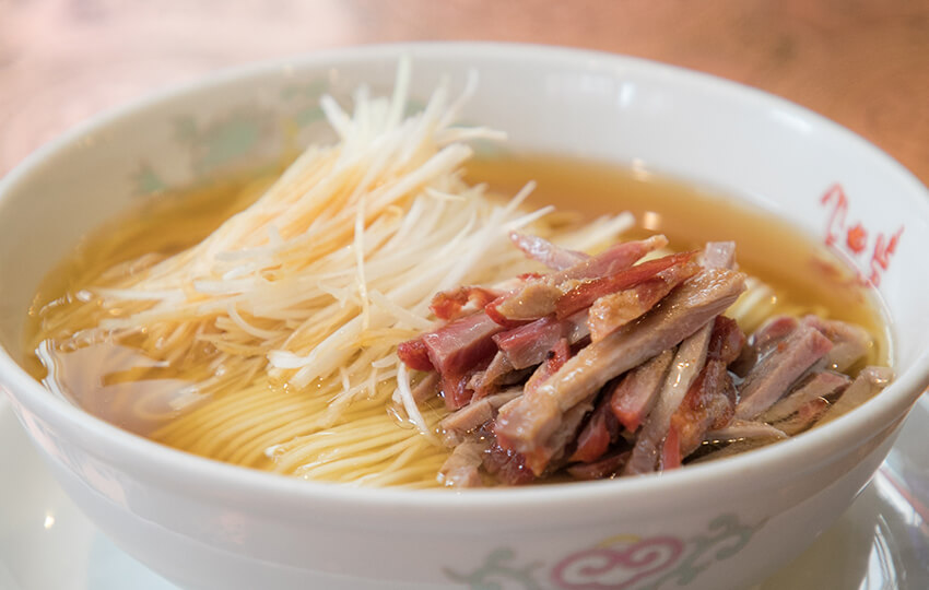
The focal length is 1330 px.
**Question:** what depth is the sliced meat at (615, 360) at
Use mm.
**Answer:** I'd estimate 241 millimetres.

**Question:** Depth of the surface at (208, 343) from the viewer, in mm?
**Answer:** Looks like 291 millimetres.

**Question:** In this picture, how far from the camera is the surface at (466, 327), in mm?
**Answer:** The surface at (466, 327) sits about 262 millimetres away.

**Question:** What's the depth to the surface at (401, 266), in mm?
**Answer:** The surface at (401, 266) sits about 301 millimetres away.

**Question:** I'd like the distance from the camera to the surface at (411, 379). Use mm.
**Answer:** The camera is 273 millimetres from the surface at (411, 379).

**Question:** Judging from the image, how far is the sliced meat at (615, 360) from the surface at (466, 327), in mm?
**Answer:** 34 millimetres or so.

